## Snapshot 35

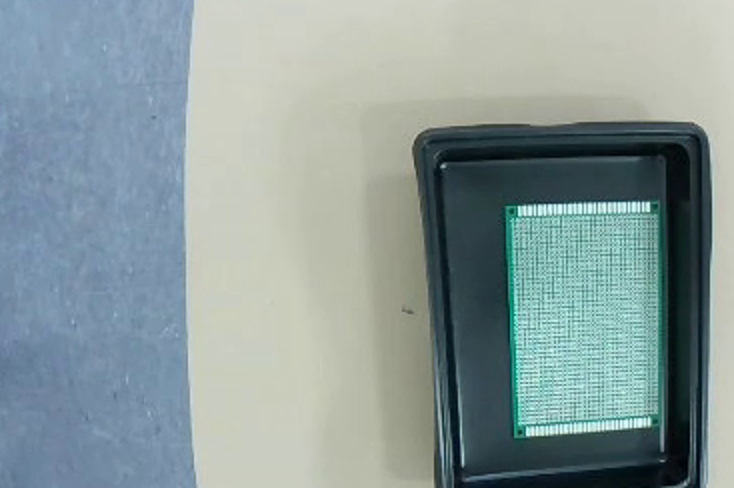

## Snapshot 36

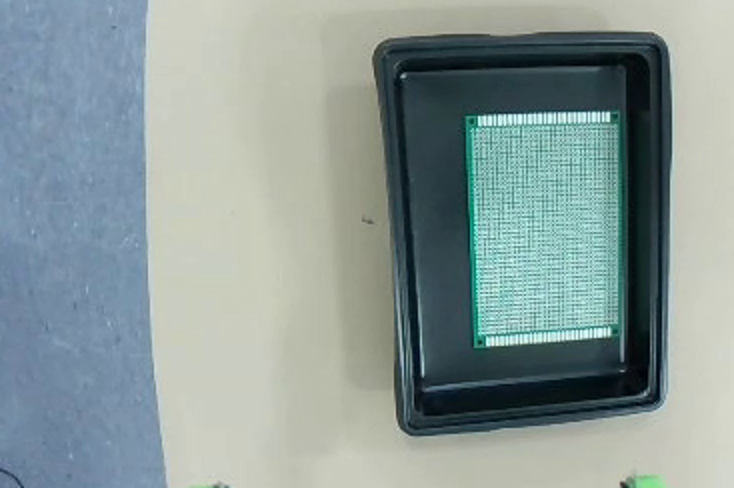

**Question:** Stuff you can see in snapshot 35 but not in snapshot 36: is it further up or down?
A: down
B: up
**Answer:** B

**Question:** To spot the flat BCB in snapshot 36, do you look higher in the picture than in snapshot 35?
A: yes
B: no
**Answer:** A

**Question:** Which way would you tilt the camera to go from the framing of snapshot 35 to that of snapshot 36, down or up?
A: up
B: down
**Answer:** B

